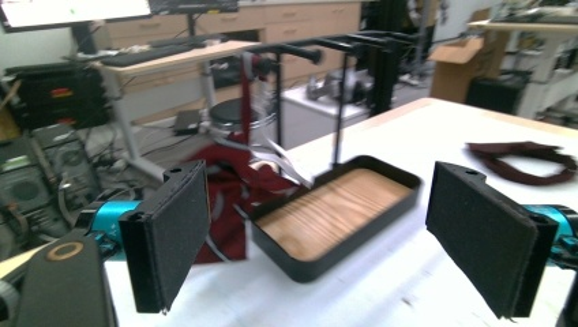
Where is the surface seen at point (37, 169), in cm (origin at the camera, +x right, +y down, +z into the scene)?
(-95.9, 2.3, 111.7)

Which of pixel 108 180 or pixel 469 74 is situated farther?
pixel 469 74

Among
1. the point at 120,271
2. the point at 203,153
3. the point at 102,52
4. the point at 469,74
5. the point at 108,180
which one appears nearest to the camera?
the point at 203,153

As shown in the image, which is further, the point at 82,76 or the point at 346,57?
the point at 82,76

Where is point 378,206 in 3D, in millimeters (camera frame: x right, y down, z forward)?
(104, 50, 347)

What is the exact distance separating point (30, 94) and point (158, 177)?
1418 mm

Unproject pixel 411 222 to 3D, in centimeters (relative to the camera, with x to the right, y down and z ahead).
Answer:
(13.8, 6.7, 33.4)

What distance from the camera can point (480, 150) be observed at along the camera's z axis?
44.5 centimetres

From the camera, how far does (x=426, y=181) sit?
0.406 meters

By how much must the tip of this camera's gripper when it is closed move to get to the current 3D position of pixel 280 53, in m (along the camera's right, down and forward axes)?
(-0.018, -0.102, 0.141)

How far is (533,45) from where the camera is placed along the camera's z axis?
11.007 feet

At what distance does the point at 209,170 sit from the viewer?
0.216m

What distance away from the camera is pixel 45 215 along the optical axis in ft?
3.919

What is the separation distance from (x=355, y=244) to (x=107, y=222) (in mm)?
253

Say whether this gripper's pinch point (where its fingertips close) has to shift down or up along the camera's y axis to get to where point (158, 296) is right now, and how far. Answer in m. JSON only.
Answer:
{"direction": "down", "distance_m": 0.023}

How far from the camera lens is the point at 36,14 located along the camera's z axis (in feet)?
3.852

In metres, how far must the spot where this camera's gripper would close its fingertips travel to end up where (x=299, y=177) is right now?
0.164

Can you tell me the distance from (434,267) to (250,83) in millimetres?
237

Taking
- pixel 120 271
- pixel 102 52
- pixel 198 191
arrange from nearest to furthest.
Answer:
pixel 198 191
pixel 120 271
pixel 102 52

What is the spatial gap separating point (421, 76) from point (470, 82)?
145.5cm

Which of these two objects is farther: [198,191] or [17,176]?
[17,176]

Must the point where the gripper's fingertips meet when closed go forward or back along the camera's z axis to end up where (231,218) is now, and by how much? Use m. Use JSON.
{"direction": "forward", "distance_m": 0.150}

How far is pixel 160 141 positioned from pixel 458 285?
85.79 inches

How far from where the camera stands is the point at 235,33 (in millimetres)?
2618

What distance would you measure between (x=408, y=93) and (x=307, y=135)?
1372 mm

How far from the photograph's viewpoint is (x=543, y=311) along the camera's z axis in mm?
238

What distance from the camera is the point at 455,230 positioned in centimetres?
8.7
